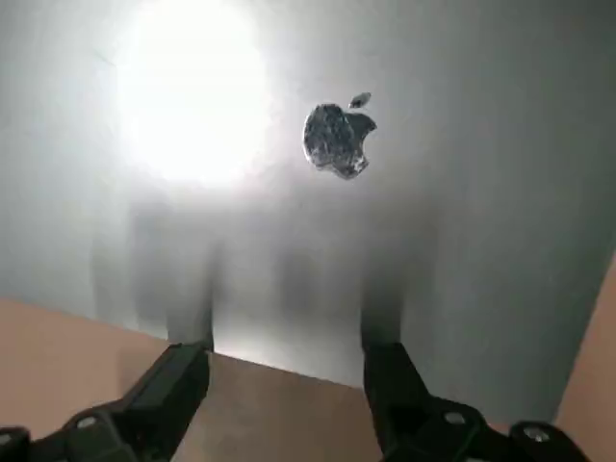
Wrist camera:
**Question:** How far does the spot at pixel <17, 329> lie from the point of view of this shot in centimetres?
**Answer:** 15.6cm.

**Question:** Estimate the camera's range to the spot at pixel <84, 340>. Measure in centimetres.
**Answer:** 15.9cm.

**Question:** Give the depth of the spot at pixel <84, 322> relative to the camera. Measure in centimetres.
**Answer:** 15.7cm.

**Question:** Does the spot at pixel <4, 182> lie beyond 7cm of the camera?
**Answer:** Yes.

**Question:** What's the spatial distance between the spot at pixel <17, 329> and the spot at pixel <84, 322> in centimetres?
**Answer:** 2.8cm.

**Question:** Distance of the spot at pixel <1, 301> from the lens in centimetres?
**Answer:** 15.5cm.

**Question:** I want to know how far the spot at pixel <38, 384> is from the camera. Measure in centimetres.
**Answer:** 16.0cm.

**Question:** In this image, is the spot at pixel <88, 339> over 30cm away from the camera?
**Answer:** No.

